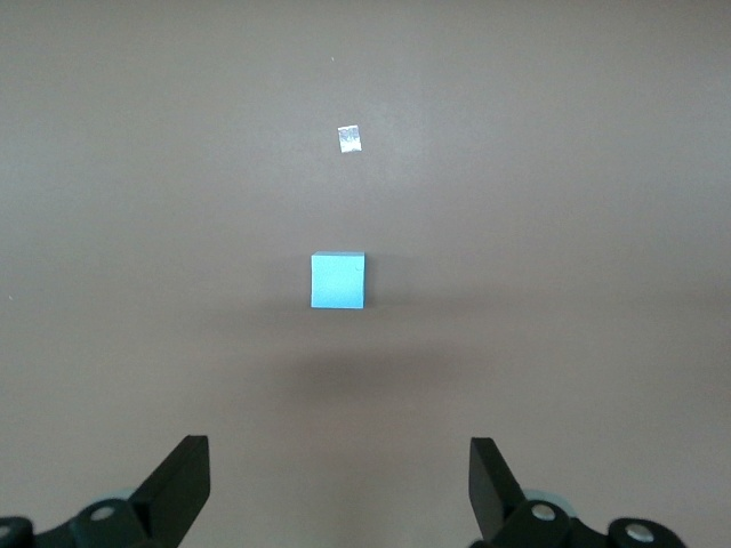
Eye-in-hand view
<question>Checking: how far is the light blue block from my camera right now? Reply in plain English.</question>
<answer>From the lens, the light blue block is about 53.9 cm away.</answer>
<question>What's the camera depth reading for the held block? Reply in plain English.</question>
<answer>No held block in view, so I can't say.</answer>
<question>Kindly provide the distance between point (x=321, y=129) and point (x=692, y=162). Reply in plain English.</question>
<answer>The real-world distance between point (x=321, y=129) and point (x=692, y=162) is approximately 45.8 cm.</answer>
